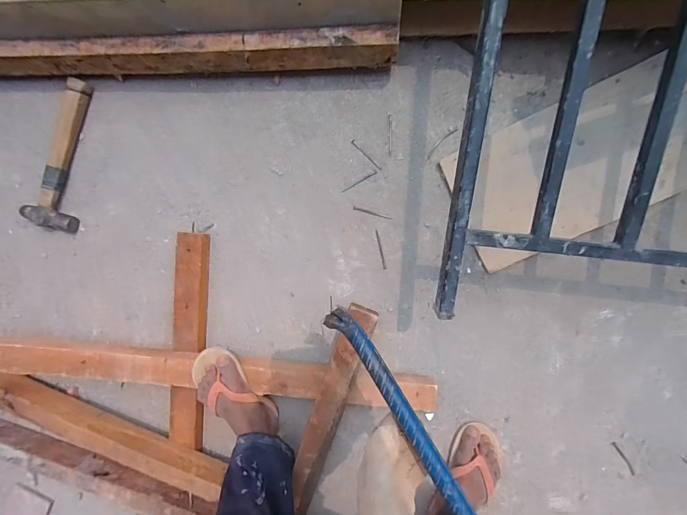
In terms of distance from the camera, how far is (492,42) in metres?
0.418

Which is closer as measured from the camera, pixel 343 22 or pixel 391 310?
pixel 343 22

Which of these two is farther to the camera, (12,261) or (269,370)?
(12,261)

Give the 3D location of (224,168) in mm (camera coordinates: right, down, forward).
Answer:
(-233, -175, 690)

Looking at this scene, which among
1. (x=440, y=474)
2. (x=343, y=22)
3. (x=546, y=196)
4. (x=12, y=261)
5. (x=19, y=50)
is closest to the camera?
(x=440, y=474)

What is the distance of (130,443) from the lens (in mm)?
671

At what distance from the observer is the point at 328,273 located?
27.63 inches

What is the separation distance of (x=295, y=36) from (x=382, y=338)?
0.564 meters

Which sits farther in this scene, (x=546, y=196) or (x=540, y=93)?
(x=540, y=93)

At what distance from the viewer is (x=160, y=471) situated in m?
0.654

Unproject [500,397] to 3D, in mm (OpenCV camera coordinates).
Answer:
(309, 276, 690)

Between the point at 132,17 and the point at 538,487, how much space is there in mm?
1132

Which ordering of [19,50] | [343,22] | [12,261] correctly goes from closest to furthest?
[343,22] < [19,50] < [12,261]

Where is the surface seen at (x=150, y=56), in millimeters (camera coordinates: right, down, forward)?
(-339, -353, 618)

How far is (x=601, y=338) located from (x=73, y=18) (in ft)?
3.569

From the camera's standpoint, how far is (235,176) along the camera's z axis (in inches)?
27.24

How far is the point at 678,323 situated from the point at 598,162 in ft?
1.105

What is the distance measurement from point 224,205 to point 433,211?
0.412 meters

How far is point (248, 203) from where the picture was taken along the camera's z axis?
69.9cm

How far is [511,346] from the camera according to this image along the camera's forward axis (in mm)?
682

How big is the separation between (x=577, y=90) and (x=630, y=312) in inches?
17.89

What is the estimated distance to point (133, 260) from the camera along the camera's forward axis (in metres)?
0.729

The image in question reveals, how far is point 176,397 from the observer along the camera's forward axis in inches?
27.40
